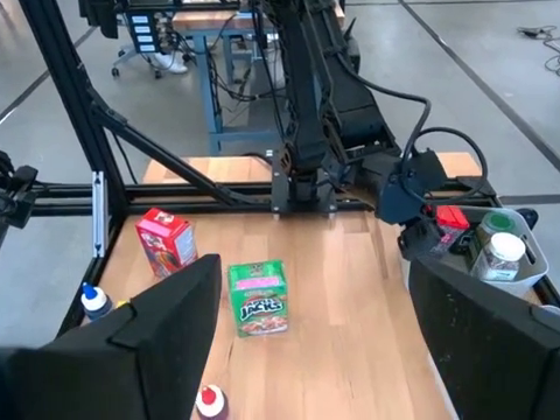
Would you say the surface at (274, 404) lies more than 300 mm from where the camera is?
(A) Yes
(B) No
A
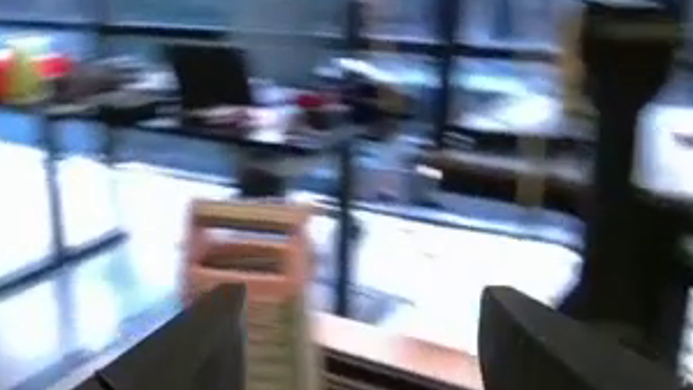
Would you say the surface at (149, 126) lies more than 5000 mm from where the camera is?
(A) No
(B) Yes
A
